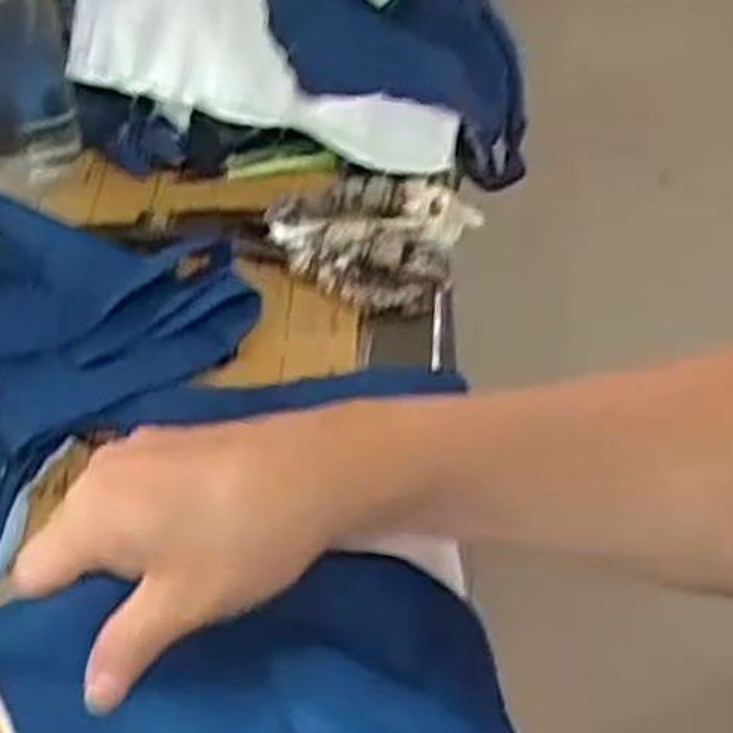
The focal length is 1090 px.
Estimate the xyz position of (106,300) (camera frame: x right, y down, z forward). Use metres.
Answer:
(-0.116, -0.030, 0.480)

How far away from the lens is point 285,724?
34.9 centimetres

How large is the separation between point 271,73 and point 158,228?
0.305 ft

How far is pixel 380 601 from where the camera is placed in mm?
391

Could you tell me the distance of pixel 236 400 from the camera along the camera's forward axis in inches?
18.45

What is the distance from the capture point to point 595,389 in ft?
1.26

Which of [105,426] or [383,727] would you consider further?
[105,426]

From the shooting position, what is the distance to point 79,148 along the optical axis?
61.8 centimetres

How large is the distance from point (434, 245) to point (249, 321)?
0.10m

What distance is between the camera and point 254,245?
1.760 feet

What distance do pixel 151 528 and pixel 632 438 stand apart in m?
0.17

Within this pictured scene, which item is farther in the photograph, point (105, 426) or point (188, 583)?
point (105, 426)

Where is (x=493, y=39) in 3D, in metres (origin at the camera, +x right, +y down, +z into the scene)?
(0.070, -0.184, 0.645)

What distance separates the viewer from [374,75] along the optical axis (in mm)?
581

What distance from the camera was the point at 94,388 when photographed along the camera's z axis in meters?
0.46

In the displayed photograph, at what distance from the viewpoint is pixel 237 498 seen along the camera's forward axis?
1.085ft

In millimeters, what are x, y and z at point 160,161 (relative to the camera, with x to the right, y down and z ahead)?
(-114, -112, 597)

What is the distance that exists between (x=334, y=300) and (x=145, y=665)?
0.22 metres

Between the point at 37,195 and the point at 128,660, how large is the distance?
331mm

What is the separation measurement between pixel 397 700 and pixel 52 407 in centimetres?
18.9
